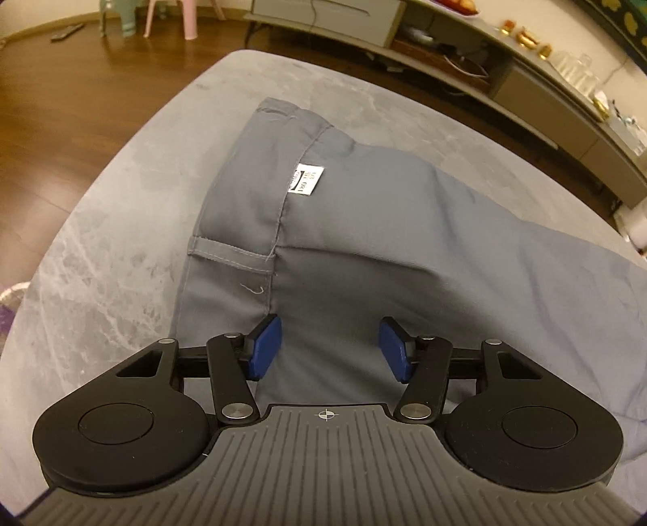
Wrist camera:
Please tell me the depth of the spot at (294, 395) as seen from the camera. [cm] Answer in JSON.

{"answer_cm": 14.0}

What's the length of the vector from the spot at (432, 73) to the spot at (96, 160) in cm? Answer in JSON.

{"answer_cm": 135.6}

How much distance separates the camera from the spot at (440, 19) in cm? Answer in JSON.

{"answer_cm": 105.0}

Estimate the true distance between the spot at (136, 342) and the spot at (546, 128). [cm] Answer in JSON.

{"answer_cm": 160.5}

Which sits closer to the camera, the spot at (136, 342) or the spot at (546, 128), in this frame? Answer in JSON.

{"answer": "spot at (136, 342)"}

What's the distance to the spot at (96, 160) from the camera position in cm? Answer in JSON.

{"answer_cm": 73.9}

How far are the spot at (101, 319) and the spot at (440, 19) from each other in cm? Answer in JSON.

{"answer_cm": 163.5}

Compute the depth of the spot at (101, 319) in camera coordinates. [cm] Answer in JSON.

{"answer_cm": 14.1}

